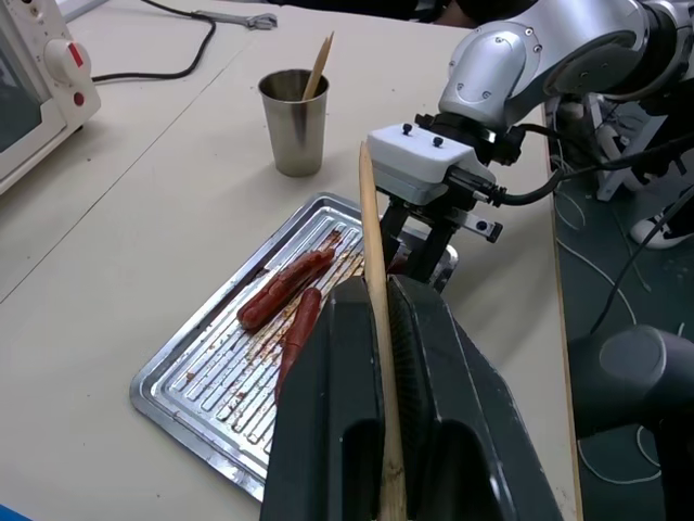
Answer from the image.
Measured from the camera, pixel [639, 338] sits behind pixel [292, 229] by 6.4 cm.
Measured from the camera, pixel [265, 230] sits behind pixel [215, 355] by 8.5 cm.
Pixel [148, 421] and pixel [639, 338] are 45.6 cm apart.
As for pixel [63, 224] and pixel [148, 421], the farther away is pixel [63, 224].
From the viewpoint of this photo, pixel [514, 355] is 29.2 cm away.
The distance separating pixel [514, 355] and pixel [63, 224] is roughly 39.1 cm.
